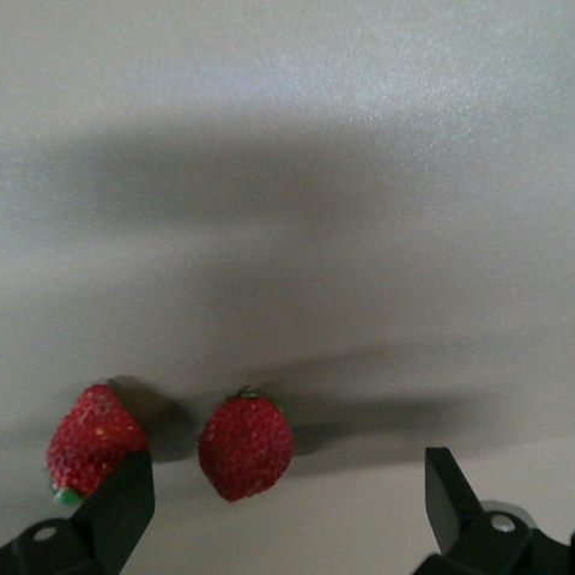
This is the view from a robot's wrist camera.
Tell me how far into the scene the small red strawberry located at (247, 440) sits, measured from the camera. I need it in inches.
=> About 6.1 in.
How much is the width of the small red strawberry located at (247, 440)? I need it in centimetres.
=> About 3.1 cm.
